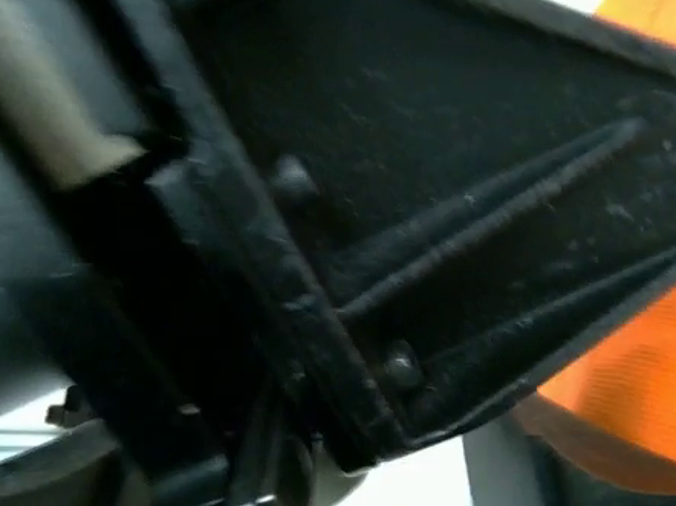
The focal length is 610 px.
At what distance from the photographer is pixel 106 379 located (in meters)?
0.068

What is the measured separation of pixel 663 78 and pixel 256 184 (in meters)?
0.053

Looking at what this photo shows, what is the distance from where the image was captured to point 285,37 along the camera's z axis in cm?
7.1

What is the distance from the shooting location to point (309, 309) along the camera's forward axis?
0.074m

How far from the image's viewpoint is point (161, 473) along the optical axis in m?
0.073

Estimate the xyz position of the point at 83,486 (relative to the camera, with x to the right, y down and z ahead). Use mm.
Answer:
(-29, 27, 70)

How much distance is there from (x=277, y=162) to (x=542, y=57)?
0.116 ft

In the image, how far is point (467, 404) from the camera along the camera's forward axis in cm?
8.4

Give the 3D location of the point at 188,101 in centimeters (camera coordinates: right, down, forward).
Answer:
(-1.6, -1.6, 6.5)

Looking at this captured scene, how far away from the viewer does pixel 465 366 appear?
0.276 ft

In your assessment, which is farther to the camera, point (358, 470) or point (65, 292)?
point (358, 470)

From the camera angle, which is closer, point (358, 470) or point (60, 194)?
point (60, 194)

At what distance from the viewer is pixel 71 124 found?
6.2 centimetres

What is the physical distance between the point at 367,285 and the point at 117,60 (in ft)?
0.126

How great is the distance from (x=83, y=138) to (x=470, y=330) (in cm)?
5.3

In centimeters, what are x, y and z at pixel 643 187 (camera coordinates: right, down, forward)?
(4.1, -0.9, 8.0)

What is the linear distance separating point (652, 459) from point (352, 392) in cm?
4.1

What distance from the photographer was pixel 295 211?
0.249 feet

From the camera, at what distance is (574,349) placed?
8.3 cm
